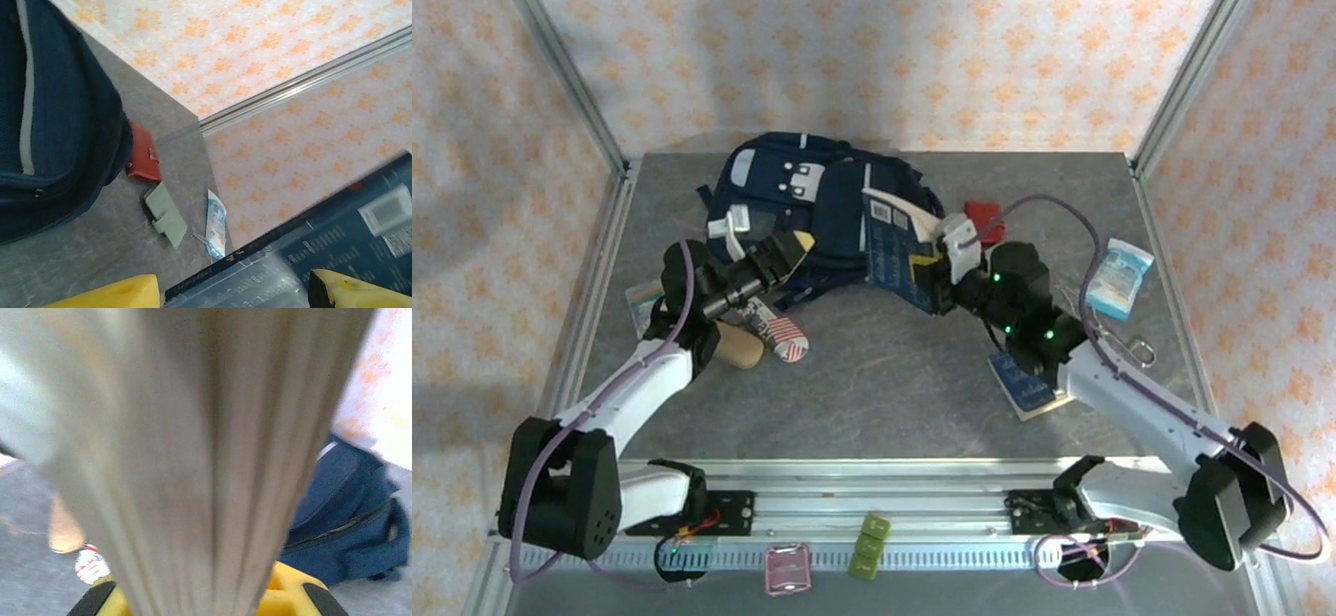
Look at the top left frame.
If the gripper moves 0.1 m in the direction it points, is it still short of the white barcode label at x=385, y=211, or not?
no
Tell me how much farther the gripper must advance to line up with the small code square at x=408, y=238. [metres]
0.080 m
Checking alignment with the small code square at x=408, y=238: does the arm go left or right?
right
